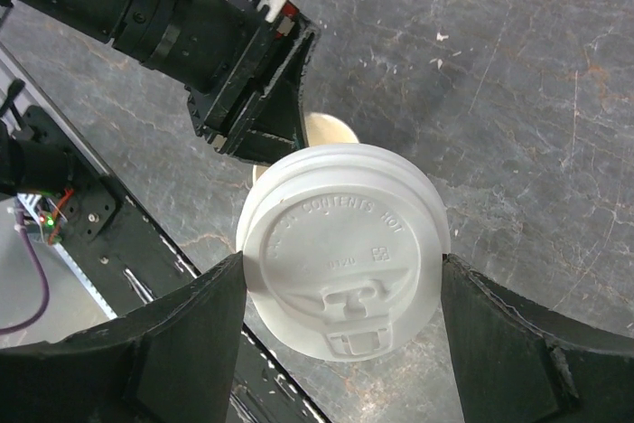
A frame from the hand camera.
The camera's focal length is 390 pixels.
Q1. Measure the width of the white sip lid @ (343, 241) from the image. Report lengths in centimetres. Just the number.
A1. 7.4

Q2. distance from camera to the white sip lid @ (343, 241)? Report lengths in centimetres. Just the number.
A2. 14.3

